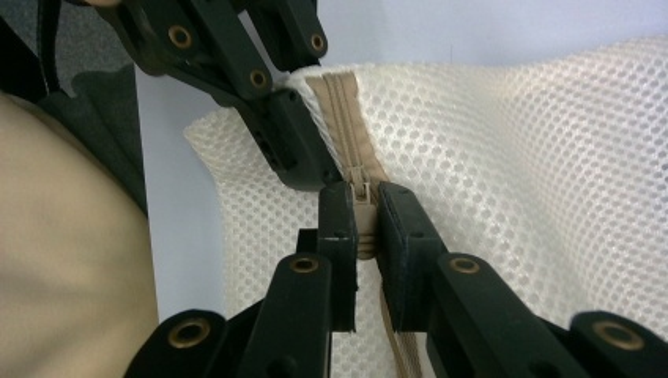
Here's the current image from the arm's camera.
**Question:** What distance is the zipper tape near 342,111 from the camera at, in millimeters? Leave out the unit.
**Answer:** 100

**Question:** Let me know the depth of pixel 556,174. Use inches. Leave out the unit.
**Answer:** 5.4

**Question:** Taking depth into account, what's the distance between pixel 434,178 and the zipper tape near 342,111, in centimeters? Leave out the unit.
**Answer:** 3.3

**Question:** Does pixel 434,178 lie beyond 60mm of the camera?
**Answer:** yes

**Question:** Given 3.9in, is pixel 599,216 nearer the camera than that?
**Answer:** no

